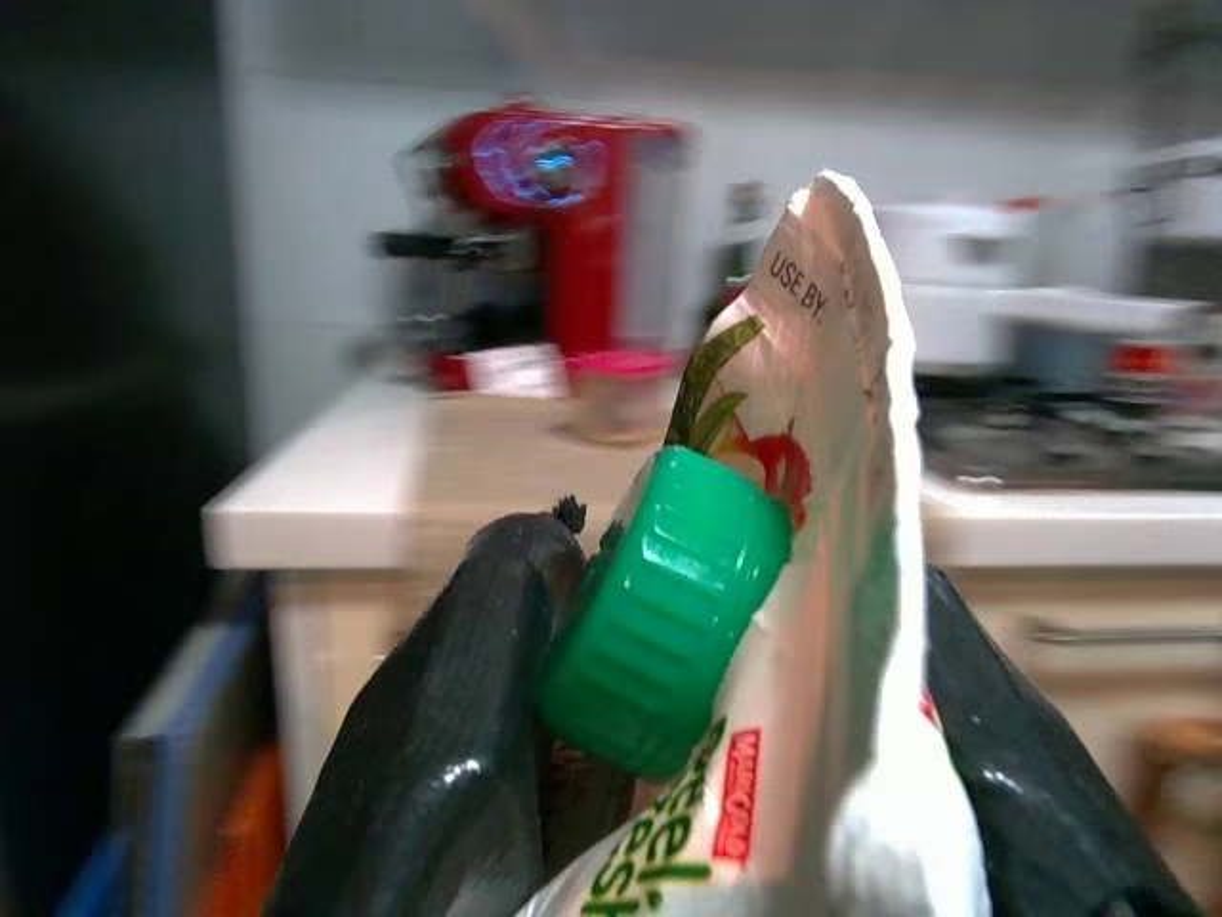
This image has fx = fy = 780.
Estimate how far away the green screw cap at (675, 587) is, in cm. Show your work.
Physical size ≈ 2.8 cm
Edge pixels: (595, 756), (732, 469)
Size in pixels = √((732 − 595)² + (756 − 469)²) = 318 px
Distance = focal length × physical size ÷ size in pixels = 780 × 2.8 ÷ 318 = 6.9 cm
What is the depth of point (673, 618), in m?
0.065
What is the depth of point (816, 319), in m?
0.076
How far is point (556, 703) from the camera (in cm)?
6.6
